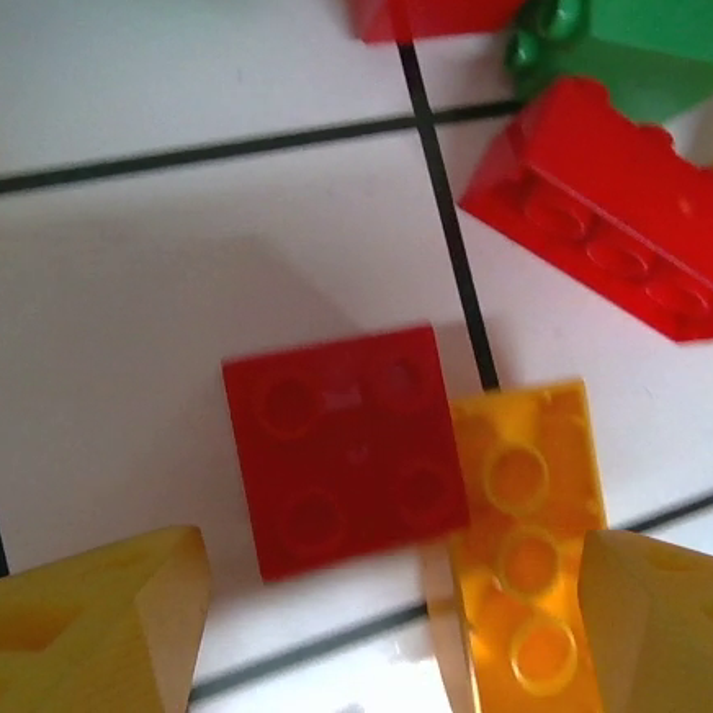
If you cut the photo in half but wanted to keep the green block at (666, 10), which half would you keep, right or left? Right
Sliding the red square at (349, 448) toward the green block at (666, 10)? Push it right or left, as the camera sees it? Right
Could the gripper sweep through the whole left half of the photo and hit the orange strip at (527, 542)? No
